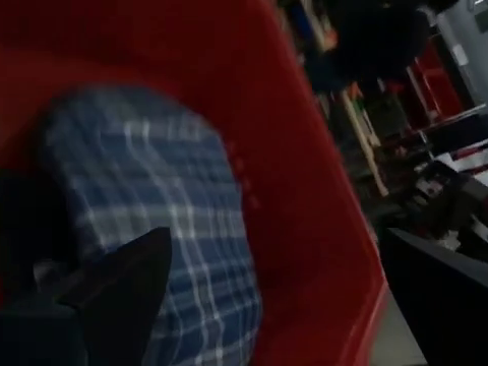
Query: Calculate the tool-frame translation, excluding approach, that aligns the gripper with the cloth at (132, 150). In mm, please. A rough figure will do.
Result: Go 123 millimeters to the left and 20 millimeters down.
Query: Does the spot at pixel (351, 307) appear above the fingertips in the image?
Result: No.
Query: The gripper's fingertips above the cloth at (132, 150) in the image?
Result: No.
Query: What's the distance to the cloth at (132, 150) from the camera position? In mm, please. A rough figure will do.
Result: Looks like 314 millimeters.
